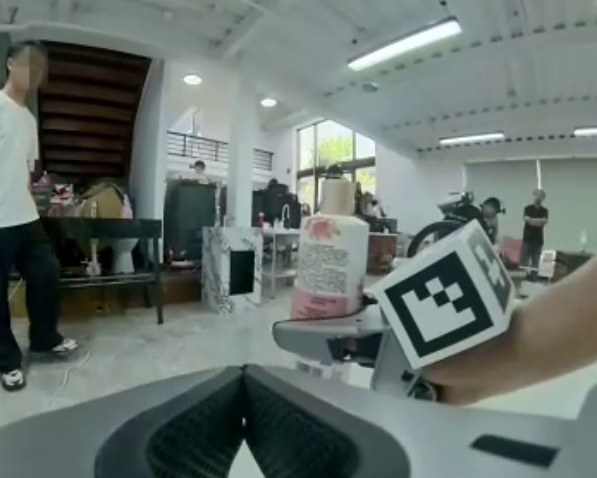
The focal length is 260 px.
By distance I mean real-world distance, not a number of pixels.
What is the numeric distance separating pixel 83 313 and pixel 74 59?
285.4 cm

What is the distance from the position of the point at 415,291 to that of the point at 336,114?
478.9 centimetres

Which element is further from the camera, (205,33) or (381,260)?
(381,260)

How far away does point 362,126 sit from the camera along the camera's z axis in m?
4.961

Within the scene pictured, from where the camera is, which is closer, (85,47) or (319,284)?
(319,284)

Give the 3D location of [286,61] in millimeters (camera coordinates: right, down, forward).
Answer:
(-82, -2329, 3050)

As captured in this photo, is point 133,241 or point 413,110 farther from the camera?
point 413,110

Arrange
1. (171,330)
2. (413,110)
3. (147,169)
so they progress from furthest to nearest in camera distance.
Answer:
(413,110), (147,169), (171,330)

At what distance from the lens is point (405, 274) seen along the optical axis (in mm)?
174

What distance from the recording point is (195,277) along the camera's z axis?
2.619 m

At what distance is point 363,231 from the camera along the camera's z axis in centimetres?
25.5

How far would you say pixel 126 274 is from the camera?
75.60 inches

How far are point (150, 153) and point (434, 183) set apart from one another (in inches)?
259.02

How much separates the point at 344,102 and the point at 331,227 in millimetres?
4705

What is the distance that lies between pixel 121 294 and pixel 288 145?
5.971 metres

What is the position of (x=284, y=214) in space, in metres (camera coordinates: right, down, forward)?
(-0.199, -0.372, 3.844)

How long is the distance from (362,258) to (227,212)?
2936 mm

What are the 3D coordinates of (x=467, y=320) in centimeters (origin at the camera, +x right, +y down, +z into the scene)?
(11.0, 5.1, 15.4)

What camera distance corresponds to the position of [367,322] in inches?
8.19

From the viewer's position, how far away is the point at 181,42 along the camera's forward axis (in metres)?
2.239

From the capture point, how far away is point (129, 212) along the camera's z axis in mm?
1991

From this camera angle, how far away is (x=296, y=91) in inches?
142.12

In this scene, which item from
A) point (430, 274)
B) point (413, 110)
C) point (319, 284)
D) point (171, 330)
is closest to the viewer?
point (430, 274)
